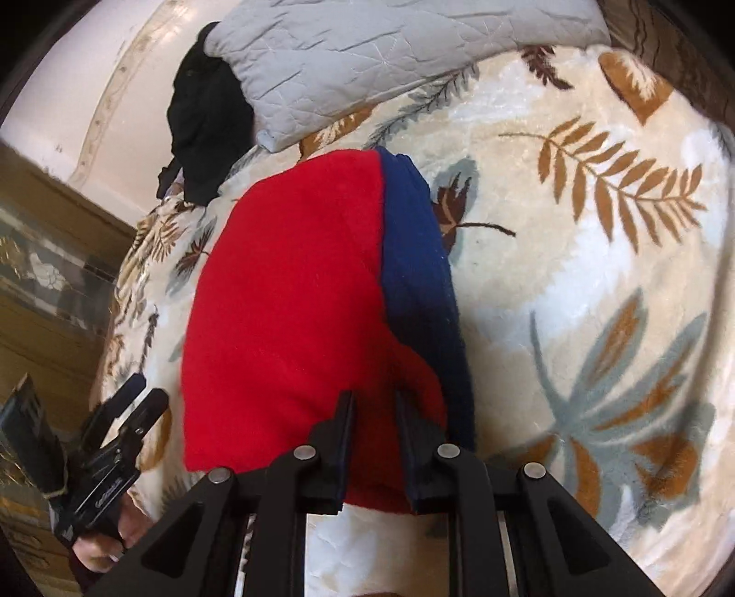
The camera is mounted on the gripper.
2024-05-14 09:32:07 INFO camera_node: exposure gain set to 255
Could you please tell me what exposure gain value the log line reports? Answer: The log line reports an exposure gain of 255.
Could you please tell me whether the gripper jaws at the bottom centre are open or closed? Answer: Slightly open
Tell me the distance from the viewpoint to the dark blue garment seen at (x=418, y=256). Tell me briefly. Answer: About 145 mm from the camera.
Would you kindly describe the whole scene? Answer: A red cloth and a blue cloth lie together on a cream blanket with a brown and grey leaf pattern. A light grey quilted item and a black cloth are near the top, and black gripper jaws reach in from the bottom. At the lower left, a hand holds another black gripper device.
checking depth order, the spot at (x=593, y=270) or the spot at (x=479, y=145) nearer the camera? Tell me briefly. Answer: Looks like the spot at (x=593, y=270).
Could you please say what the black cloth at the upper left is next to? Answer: The light grey quilted item
Range to the spot at (x=309, y=351)? Answer in a sentence. Answer: It's 139 mm away.
